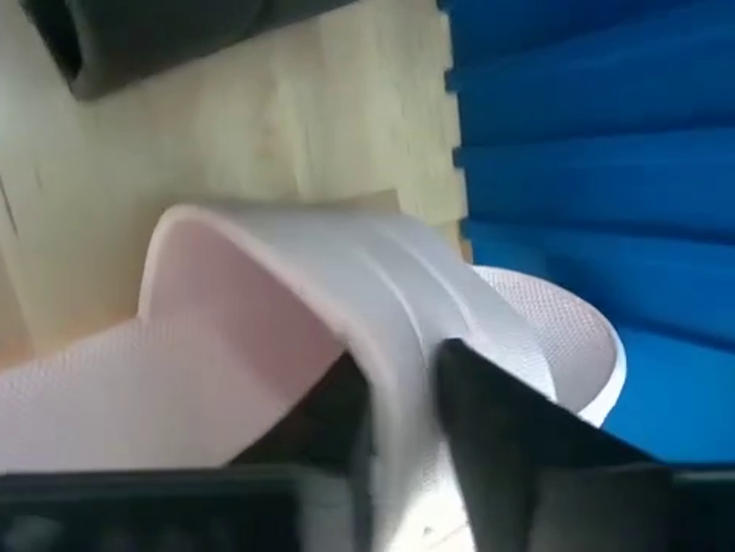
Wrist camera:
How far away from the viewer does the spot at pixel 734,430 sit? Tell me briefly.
14.5 centimeters, roughly.

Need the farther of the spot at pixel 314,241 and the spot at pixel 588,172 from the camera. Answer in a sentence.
It's the spot at pixel 588,172.

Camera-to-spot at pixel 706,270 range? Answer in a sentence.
Its depth is about 13.9 centimeters.

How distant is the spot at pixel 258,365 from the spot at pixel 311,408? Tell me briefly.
Roughly 7.8 centimeters in a straight line.

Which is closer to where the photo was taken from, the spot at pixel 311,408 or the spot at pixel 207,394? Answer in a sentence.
It's the spot at pixel 311,408.

